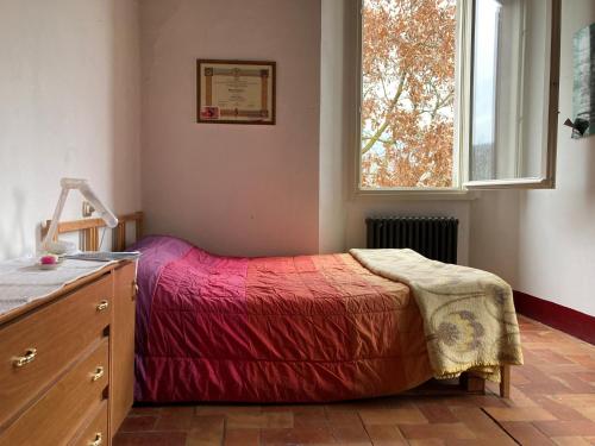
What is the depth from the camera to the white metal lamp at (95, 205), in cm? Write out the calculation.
Opposite edges: (49, 223), (118, 223)
True size across the line of sight ≈ 23.8 cm
Size in pixels = 118 - 49 = 69 px
Focal length ≈ 480 px
Depth = focal length · true size / size in pixels = 480 · 23.8 / 69 = 165.6 cm
